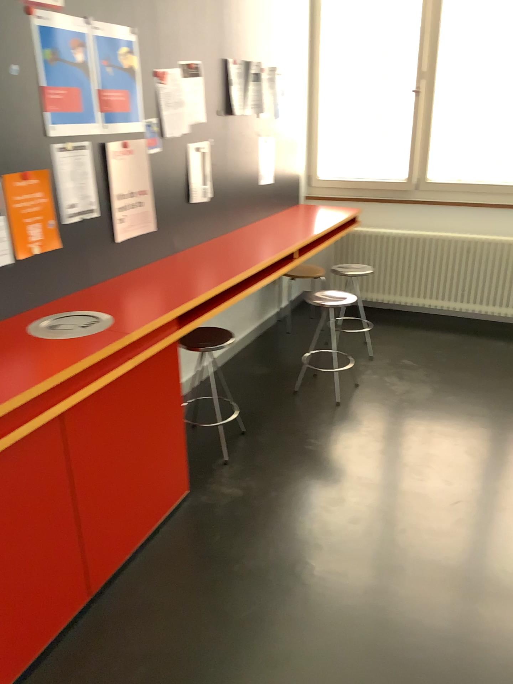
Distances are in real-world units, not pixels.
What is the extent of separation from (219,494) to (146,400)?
68 centimetres

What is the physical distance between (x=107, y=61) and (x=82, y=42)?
0.47 feet

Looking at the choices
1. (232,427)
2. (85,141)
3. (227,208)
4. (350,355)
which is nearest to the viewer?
(85,141)

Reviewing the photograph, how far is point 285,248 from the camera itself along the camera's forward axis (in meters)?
3.19

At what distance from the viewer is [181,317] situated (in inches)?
87.8

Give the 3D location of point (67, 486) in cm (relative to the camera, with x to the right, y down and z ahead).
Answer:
(-58, 47, 174)

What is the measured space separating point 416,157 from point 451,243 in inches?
28.1

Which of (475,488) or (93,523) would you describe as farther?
(475,488)

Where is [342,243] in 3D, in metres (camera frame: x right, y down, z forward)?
(0.72, -0.76, 4.72)

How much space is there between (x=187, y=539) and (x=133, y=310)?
93 cm

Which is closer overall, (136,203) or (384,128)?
(136,203)

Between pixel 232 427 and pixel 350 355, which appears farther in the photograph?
pixel 350 355

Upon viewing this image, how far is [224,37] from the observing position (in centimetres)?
310

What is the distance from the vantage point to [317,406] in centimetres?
327

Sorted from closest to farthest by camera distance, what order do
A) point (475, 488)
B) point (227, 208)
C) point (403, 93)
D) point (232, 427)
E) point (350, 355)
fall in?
point (475, 488) < point (232, 427) < point (227, 208) < point (350, 355) < point (403, 93)

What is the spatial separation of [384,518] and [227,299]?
44.8 inches

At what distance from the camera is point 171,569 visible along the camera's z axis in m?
2.10

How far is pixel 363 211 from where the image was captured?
4.61m

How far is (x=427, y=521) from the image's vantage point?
232 centimetres

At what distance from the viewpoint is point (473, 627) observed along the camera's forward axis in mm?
1852

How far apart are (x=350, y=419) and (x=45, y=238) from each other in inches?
72.2

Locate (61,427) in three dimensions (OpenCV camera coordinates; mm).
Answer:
(-573, 275, 1679)

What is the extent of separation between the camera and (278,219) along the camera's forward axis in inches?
151
